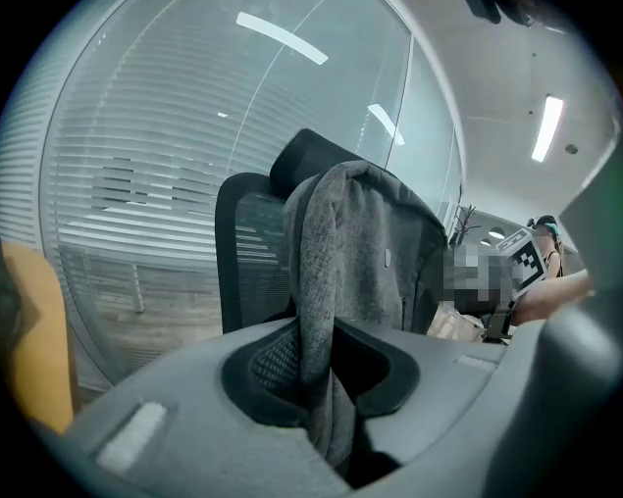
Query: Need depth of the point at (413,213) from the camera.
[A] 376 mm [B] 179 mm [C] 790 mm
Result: [B] 179 mm
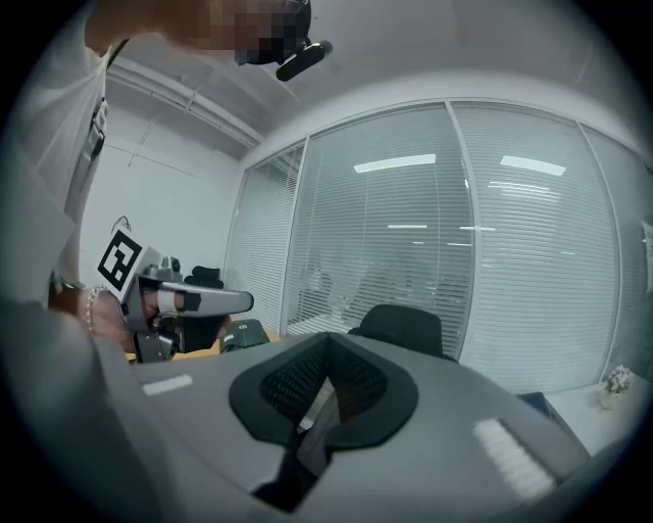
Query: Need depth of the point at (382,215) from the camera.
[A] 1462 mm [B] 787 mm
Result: [B] 787 mm
